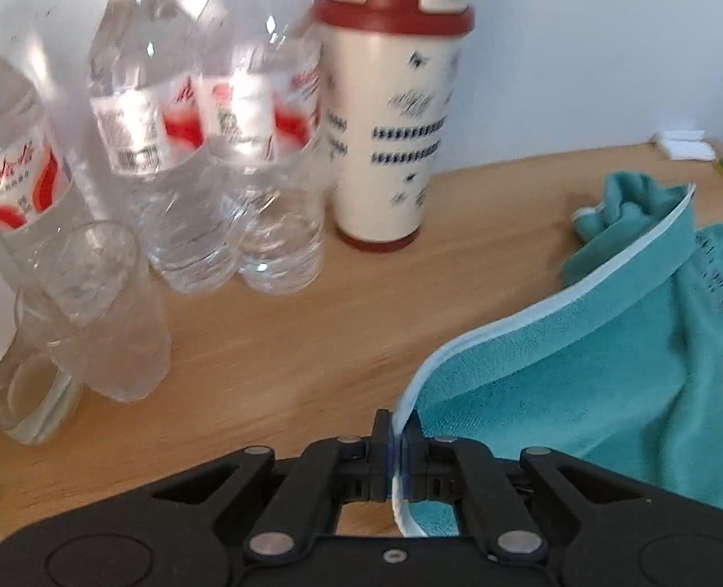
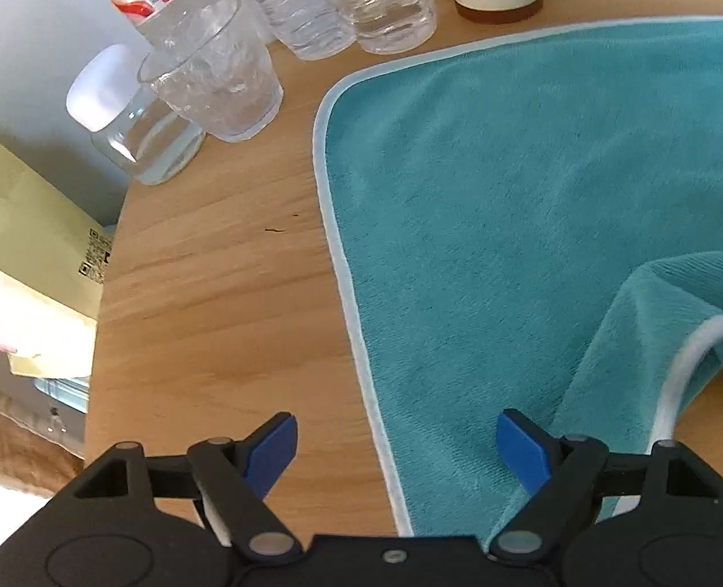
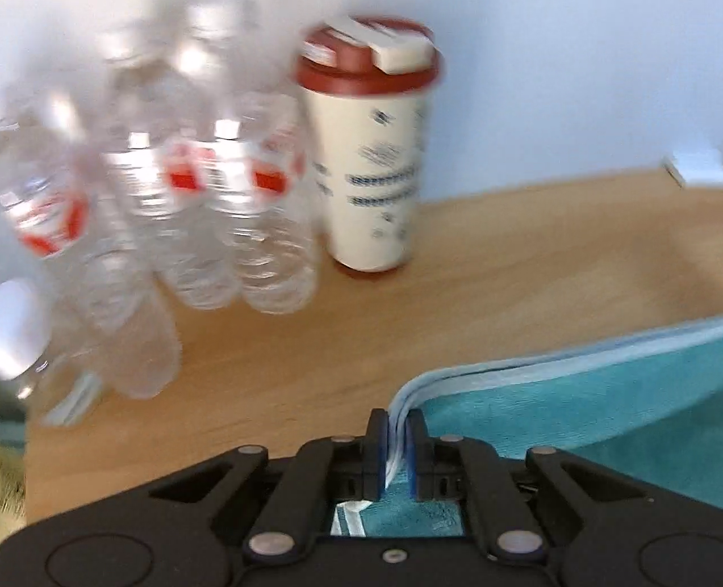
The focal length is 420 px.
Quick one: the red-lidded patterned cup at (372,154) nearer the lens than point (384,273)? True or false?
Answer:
True
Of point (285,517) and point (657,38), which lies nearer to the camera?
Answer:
Closer: point (285,517)
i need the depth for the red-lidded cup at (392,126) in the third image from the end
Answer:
It's roughly 207 mm from the lens.
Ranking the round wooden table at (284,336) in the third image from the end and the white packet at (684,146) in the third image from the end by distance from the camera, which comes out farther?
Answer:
It's the white packet.
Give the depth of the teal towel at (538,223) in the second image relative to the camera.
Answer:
It's roughly 202 mm from the lens.
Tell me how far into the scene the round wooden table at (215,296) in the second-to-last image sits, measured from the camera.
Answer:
Estimated at 261 mm.
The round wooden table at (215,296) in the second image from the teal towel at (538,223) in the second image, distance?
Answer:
Around 198 mm, point to point.
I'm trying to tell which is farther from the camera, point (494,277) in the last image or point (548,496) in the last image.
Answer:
Point (494,277) in the last image is the more distant one.
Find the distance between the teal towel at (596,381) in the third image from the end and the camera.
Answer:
That's 216 mm.
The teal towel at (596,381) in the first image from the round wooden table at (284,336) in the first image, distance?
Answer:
~190 mm
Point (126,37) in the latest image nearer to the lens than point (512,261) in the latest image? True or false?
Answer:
True
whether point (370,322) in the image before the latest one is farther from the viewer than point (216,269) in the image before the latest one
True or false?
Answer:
False
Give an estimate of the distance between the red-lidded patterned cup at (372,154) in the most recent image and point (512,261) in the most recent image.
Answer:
approx 159 mm
